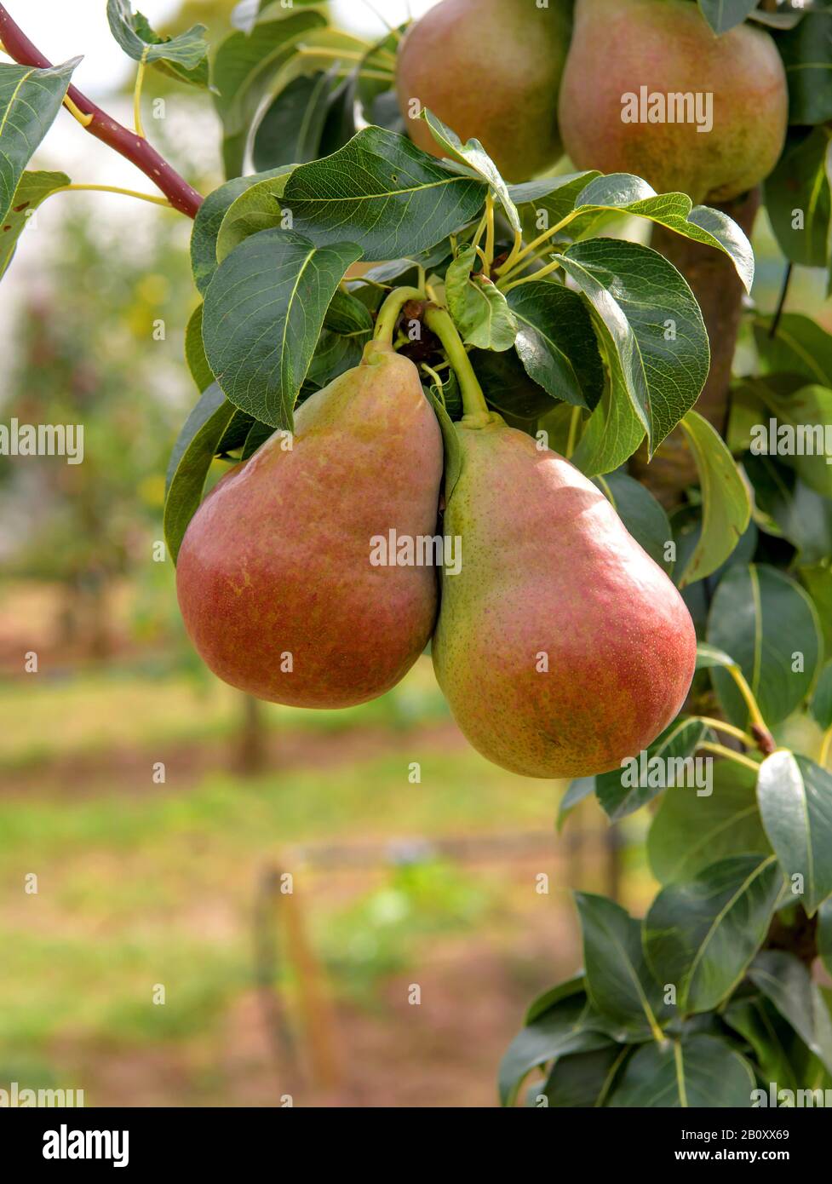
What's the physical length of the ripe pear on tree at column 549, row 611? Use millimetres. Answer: It's about 131 mm long.
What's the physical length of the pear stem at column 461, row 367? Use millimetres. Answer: It's about 36 mm long.
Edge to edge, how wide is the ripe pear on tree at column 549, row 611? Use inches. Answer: I'd put it at 2.6 in.
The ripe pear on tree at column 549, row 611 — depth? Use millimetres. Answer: It's about 474 mm away.
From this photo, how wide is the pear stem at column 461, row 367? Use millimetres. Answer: Probably around 5 mm.
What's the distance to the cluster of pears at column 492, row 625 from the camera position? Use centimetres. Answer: Around 48.0 cm.
